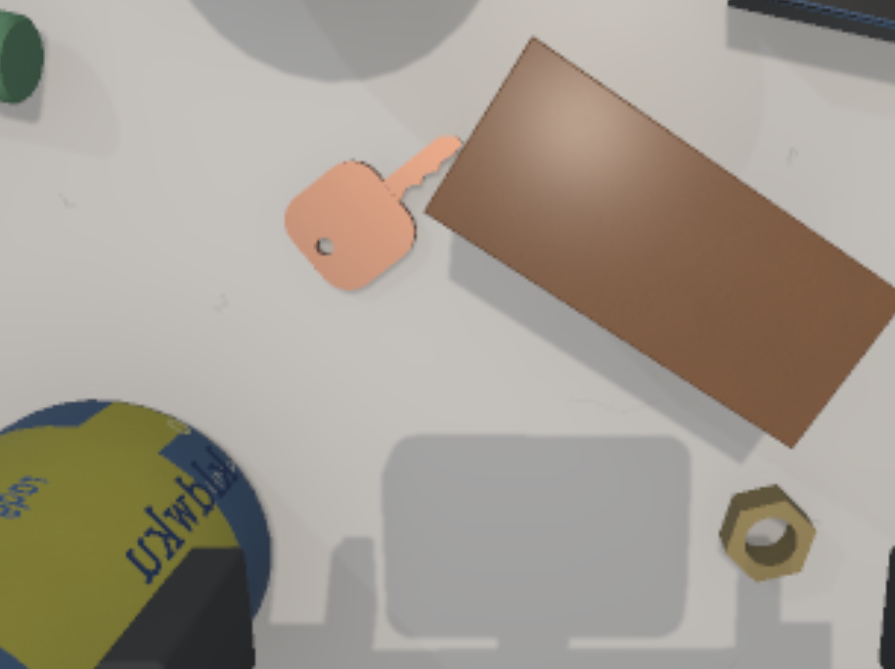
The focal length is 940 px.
tool tip to the surface at (823, 192) (mm): 127
vertical fingertip jog to the key located at (362, 215) in wrist frame (mm; use signs: + is down): -36
the block located at (661, 245) target offset from the fingertips (mm; use signs: + is right and down and forward): [+16, -38, +54]
the nut located at (776, 553) distance along gripper axis (mm): 99
distance from camera to the key located at (362, 215) (mm): 208
